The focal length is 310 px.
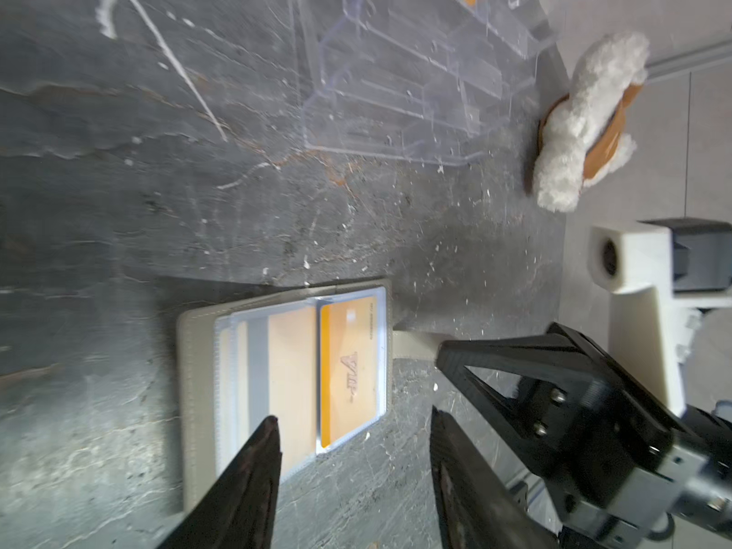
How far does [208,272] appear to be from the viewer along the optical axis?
15.3 centimetres

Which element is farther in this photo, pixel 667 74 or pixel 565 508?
pixel 667 74

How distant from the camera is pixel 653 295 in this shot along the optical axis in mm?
154

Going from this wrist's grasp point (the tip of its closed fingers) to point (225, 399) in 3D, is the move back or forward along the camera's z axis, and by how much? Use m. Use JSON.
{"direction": "forward", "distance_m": 0.061}

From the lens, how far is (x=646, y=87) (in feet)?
2.123

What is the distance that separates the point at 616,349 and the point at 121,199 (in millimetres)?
261

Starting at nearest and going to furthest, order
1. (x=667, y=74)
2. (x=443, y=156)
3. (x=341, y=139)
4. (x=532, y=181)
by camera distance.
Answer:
(x=341, y=139) → (x=443, y=156) → (x=532, y=181) → (x=667, y=74)

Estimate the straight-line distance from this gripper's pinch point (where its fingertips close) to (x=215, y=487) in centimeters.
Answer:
4.3

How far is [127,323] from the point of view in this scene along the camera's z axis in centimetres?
13.1

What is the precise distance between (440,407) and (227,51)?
32.7cm

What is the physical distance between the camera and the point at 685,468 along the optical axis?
13.6 centimetres

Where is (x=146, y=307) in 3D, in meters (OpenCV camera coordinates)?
(-0.098, 0.014, 0.135)

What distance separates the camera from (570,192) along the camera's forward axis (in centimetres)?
42.6

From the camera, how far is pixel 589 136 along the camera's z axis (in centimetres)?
45.7

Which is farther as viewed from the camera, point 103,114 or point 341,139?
point 341,139

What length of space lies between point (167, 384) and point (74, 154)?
0.099 meters

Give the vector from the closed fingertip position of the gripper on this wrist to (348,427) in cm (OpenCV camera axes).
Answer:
(-1.0, 5.4, 12.5)

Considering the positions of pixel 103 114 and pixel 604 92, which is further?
pixel 604 92

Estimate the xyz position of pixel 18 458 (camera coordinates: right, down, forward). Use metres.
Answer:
(-0.127, 0.063, 0.111)

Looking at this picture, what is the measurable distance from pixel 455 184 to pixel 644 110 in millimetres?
626

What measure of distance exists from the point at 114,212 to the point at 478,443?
1.400ft

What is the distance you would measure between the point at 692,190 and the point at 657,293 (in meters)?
0.662

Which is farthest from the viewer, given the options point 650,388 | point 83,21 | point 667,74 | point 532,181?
point 667,74

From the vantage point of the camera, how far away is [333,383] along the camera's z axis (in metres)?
0.209

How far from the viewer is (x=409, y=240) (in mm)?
273

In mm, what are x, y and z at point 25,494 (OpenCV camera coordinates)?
(-126, 76, 113)

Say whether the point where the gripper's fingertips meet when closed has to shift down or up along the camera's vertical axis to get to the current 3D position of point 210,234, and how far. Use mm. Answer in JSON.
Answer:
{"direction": "up", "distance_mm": 66}
